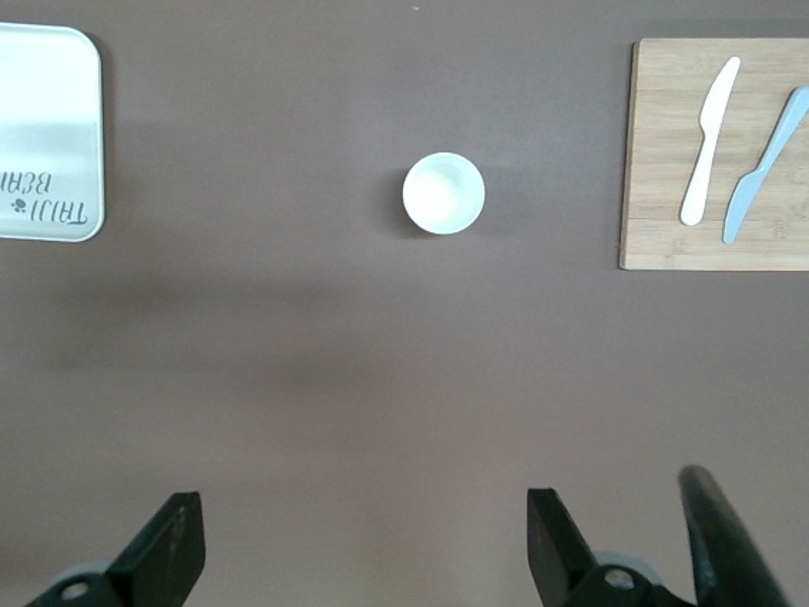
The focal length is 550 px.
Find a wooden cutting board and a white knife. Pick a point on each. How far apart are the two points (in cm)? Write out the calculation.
Wooden cutting board: pixel (798, 227), depth ≈ 58.8 cm
White knife: pixel (715, 103), depth ≈ 56.6 cm
Gap in the image plane ≈ 16.2 cm
Depth gap = 58.8 − 56.6 = 2.2 cm
Total distance = √(gap in the image plane² + depth gap²) = √(16.2² + 2.2²) = 16.3 cm
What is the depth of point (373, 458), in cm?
64.6
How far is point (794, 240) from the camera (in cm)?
59.0
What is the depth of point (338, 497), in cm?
65.4
